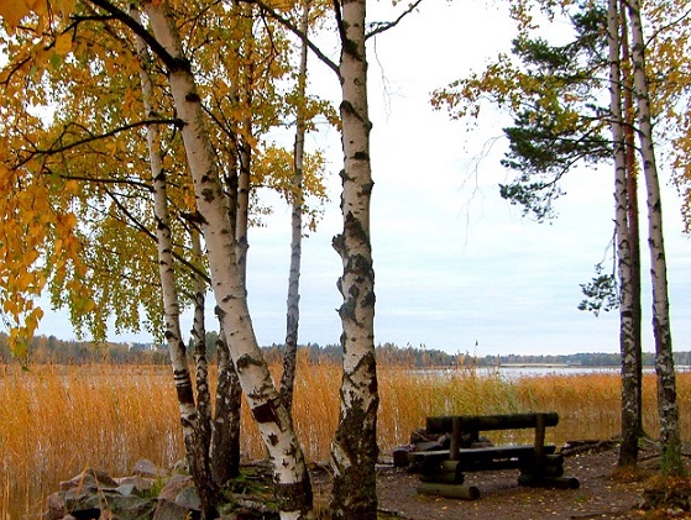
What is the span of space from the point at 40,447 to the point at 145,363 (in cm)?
284

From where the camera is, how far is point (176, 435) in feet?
30.9

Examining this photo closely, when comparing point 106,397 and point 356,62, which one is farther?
point 106,397

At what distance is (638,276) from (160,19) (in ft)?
24.0

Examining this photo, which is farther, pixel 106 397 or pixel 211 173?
pixel 106 397

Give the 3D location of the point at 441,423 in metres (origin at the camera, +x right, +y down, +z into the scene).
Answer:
(0.87, 1.49, 6.85)

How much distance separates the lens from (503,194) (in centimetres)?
1093

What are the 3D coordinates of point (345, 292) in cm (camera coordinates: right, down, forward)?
(-1, 16, 359)

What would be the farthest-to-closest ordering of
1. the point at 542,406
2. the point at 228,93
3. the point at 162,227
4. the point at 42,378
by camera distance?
the point at 542,406
the point at 42,378
the point at 228,93
the point at 162,227

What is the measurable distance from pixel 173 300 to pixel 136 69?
63.8 inches

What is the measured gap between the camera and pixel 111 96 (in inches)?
251

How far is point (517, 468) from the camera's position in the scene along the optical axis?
24.9 ft

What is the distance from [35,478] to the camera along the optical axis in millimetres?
7340

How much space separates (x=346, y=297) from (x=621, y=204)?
5.86 meters

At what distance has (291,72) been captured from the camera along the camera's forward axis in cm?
792

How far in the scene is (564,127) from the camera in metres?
7.79

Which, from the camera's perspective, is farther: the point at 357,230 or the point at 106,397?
the point at 106,397

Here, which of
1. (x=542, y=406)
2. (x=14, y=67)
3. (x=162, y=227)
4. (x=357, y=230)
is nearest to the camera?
(x=14, y=67)

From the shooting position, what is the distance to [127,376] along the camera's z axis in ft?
30.7

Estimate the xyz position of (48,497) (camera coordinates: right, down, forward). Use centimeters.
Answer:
(-265, 212, 632)

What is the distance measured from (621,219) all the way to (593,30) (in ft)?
12.3

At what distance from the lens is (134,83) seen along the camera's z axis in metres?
6.53

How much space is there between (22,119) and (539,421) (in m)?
5.16
